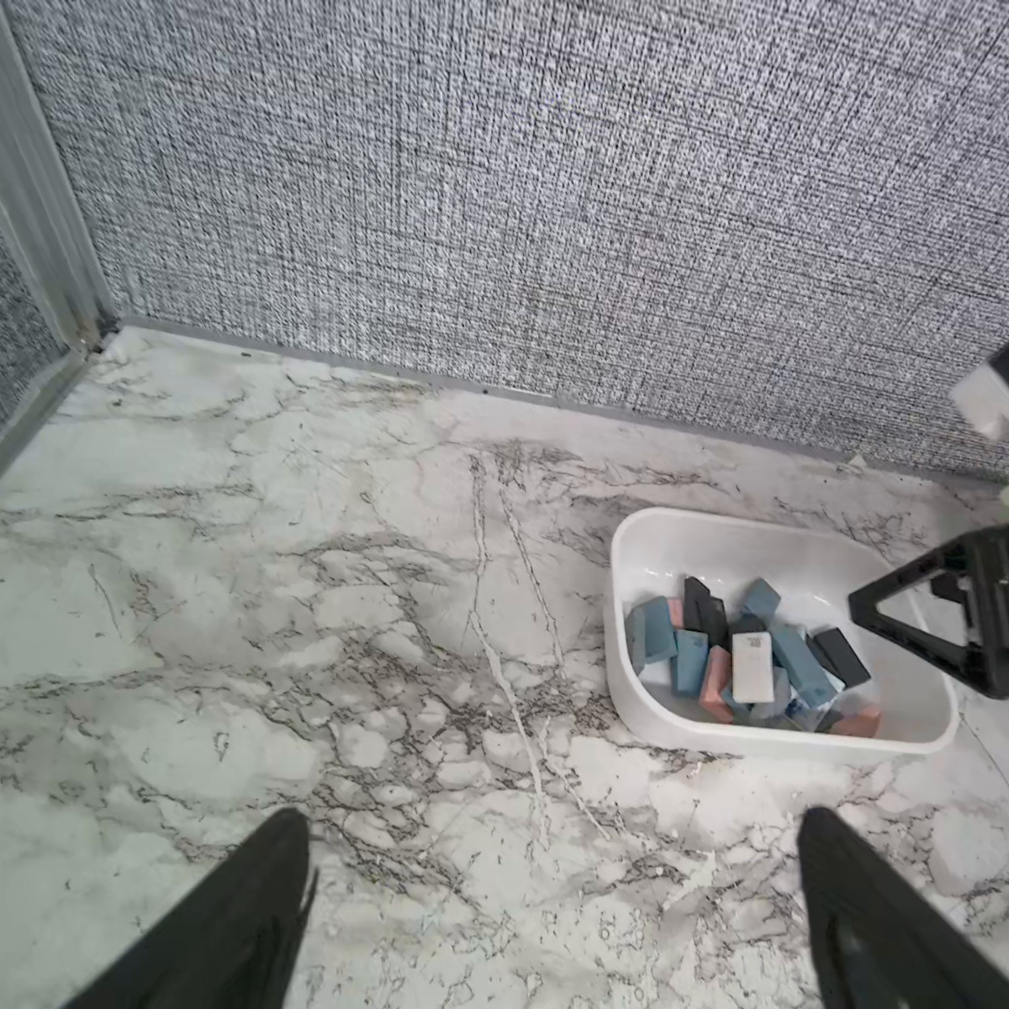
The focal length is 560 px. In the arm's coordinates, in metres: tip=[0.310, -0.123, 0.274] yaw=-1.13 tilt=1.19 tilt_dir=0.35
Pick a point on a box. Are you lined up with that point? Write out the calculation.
Box: at (635, 541)
Spot straight below the gripper: (426, 967)
Offset right in the picture ≈ 0.124 m
Offset up in the picture ≈ 0.247 m
Picture right, in the arm's axes = (cos(yaw), sin(yaw)) = (cos(-1.13), sin(-1.13)) = (0.427, -0.904)
Picture up, in the arm's axes = (-sin(yaw), cos(yaw)) = (0.904, 0.427)
Move = offset right · picture right + offset up · picture up = 0.124 · (0.427, -0.904) + 0.247 · (0.904, 0.427) = (0.276, -0.007) m
Goal = tip + move = (0.310, -0.123) + (0.276, -0.007) = (0.586, -0.130) m
Length of the move = √(0.276² + (-0.007)²) = 0.276 m
Lined up (within 0.02 m)? 0.276 ≥ 0.02, so no
